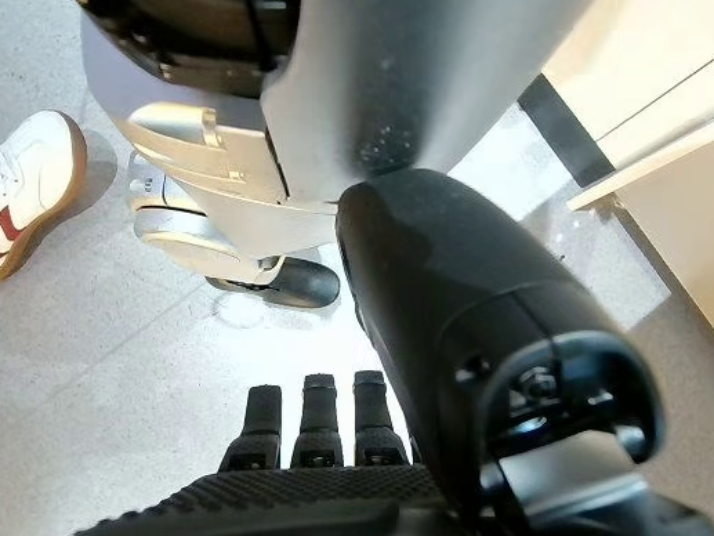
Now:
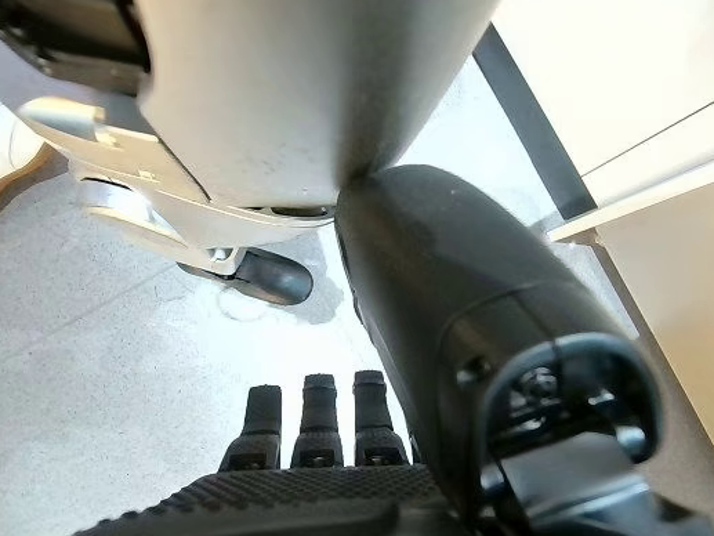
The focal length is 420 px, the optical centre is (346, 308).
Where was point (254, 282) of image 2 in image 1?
[284, 289]
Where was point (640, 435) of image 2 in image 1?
on the gripper
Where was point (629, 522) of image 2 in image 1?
on the gripper
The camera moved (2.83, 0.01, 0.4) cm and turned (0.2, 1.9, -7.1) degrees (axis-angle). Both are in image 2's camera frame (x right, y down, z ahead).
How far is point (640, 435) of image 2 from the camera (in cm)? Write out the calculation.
Same point in image 1: it moves with the camera, so can't triangulate
Depth: about 5.1 cm
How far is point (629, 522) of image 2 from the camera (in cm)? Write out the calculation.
Same point in image 1: it moves with the camera, so can't triangulate
Depth: about 4.6 cm
